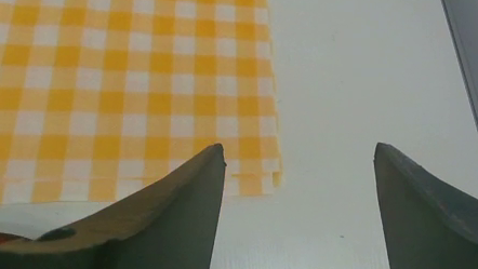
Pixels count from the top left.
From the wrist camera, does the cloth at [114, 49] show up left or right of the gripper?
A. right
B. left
B
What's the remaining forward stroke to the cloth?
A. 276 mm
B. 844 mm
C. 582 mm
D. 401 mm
A
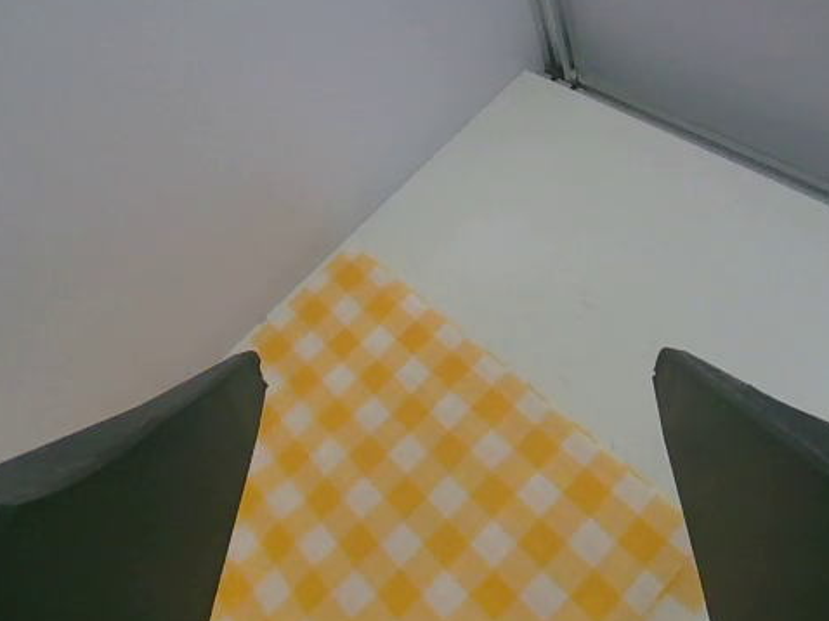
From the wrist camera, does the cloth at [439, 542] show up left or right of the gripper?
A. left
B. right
A
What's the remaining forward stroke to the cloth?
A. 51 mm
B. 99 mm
B
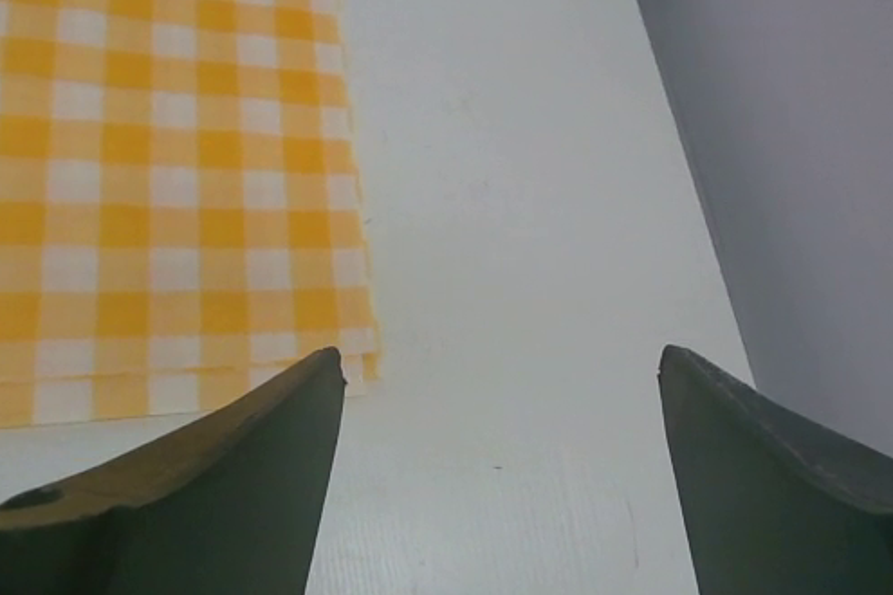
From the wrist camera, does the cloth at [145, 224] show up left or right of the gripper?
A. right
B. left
B
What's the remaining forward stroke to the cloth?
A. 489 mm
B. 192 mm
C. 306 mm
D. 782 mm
B
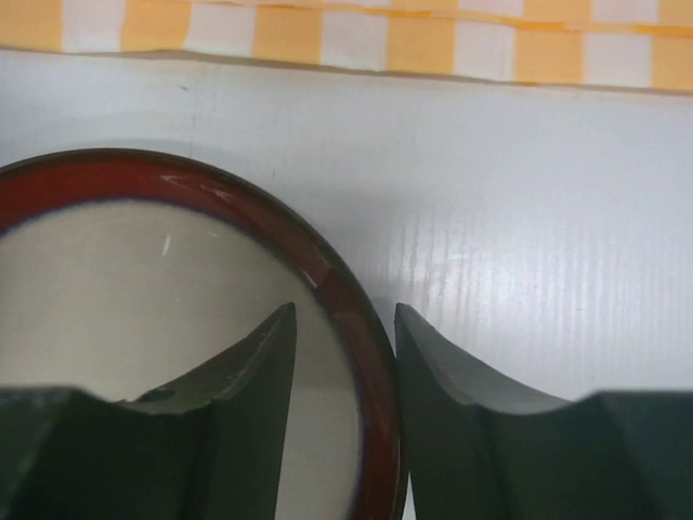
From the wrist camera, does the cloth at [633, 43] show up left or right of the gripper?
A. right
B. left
A
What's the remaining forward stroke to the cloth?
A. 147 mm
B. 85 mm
B
